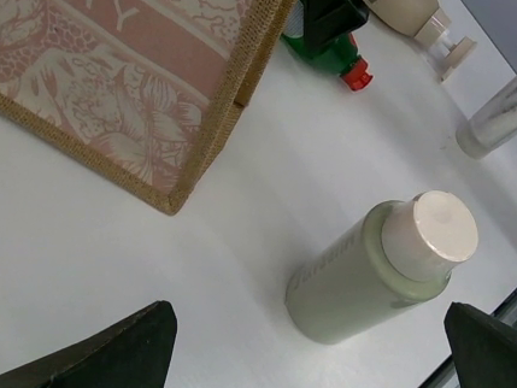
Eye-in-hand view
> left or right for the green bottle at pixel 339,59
right
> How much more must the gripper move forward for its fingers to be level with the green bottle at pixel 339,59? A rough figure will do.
38 cm
